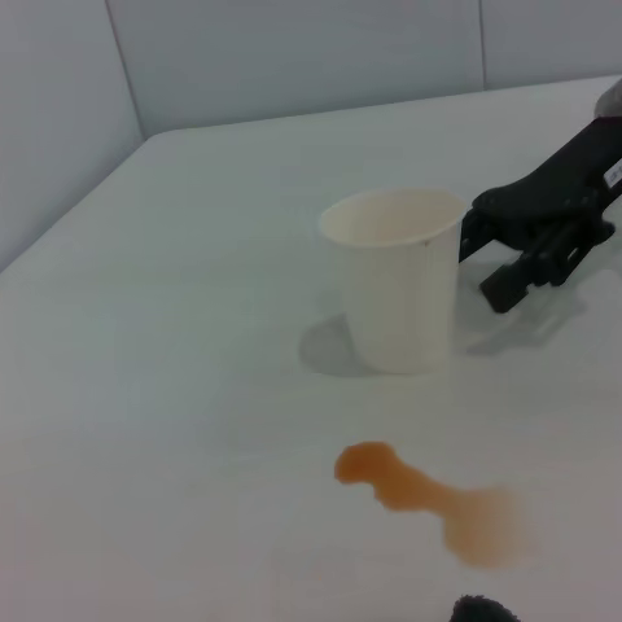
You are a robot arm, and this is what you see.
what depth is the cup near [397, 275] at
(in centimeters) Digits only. 37.2
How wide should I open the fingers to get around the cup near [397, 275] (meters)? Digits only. 0.057
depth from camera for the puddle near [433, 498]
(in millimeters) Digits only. 331
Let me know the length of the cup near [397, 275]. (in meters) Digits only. 0.096
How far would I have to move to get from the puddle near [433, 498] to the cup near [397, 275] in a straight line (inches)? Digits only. 4.1
